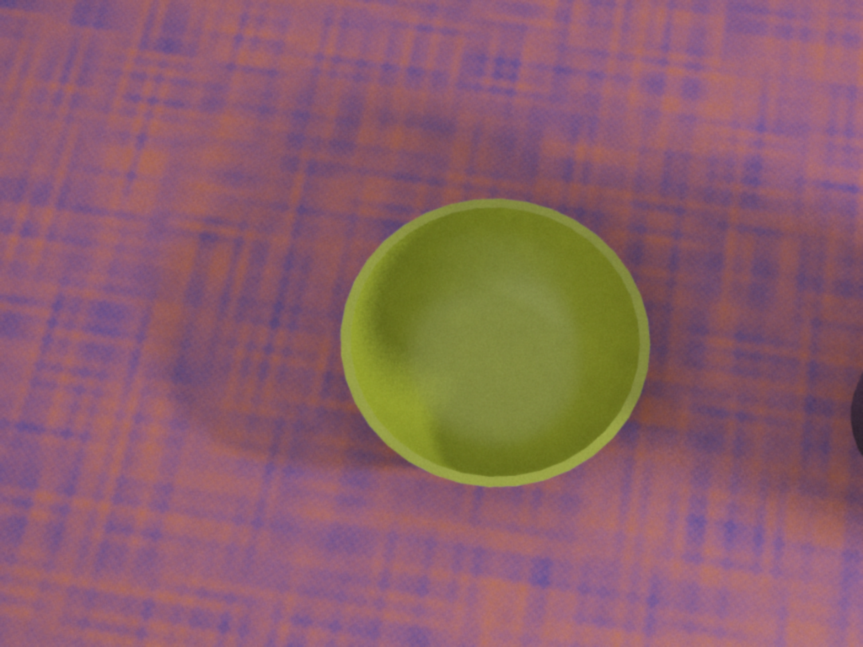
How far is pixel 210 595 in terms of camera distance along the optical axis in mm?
427

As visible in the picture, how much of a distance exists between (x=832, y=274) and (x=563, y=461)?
4.76 inches

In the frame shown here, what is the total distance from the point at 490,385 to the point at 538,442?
0.025m

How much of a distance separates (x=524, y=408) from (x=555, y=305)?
0.036 m

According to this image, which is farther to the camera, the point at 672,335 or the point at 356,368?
the point at 672,335

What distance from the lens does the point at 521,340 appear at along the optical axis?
1.483 ft

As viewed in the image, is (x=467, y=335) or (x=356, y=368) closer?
(x=356, y=368)

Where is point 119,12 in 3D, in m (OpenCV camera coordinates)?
(-0.112, -0.112, 0.505)

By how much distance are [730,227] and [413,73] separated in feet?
0.402

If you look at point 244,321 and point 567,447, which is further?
point 244,321

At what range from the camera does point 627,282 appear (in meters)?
0.430

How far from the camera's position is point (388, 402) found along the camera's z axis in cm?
43.4

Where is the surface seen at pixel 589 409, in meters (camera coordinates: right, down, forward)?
(0.049, 0.026, 0.435)

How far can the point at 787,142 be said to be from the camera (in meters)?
0.482

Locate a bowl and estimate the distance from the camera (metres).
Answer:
(495, 342), 0.452 metres

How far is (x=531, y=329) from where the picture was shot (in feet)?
1.487

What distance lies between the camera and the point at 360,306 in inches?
16.99

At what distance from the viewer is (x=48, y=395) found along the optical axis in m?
0.451
